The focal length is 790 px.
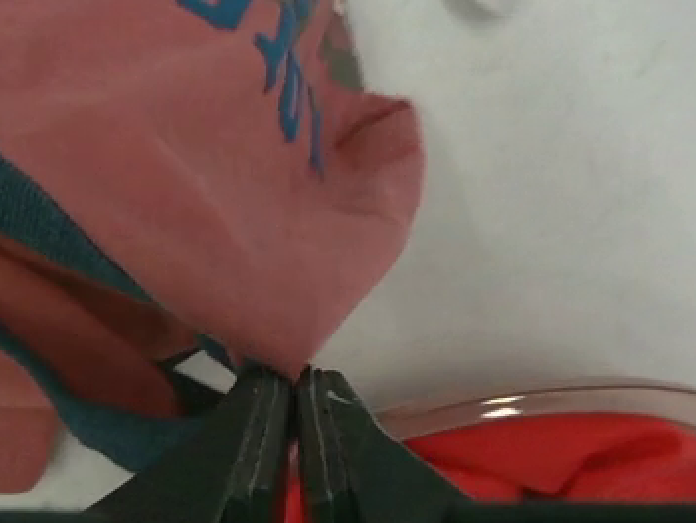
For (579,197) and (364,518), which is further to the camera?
(579,197)

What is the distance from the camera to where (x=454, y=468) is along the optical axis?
0.305 m

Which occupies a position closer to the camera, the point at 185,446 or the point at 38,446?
the point at 185,446

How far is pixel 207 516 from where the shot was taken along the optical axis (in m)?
0.074

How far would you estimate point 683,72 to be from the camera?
387mm

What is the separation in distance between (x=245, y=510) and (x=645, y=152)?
0.354m

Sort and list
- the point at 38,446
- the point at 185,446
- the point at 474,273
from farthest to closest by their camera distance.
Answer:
the point at 474,273, the point at 38,446, the point at 185,446

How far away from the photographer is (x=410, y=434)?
0.279m

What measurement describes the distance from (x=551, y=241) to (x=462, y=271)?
4.7 centimetres

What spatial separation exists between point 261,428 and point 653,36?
33.8 cm

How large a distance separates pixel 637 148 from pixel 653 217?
3.6 cm

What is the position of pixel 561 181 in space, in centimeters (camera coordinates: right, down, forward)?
(10.2, -3.8, 38.4)

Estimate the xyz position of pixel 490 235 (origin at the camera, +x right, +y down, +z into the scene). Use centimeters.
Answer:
(6.8, -1.2, 38.1)

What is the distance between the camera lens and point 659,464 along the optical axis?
310mm

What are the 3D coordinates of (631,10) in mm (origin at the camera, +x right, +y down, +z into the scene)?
(132, -117, 375)

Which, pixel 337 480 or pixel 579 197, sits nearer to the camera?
pixel 337 480

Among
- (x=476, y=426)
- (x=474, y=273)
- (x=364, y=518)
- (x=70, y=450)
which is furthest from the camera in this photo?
(x=474, y=273)

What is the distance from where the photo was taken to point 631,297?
404 millimetres

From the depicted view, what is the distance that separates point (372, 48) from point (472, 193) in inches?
3.24

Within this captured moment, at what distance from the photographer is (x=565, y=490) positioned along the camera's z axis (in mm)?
317

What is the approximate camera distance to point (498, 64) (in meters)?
0.366

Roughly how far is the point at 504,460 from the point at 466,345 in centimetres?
9.3

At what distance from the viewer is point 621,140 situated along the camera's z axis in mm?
386
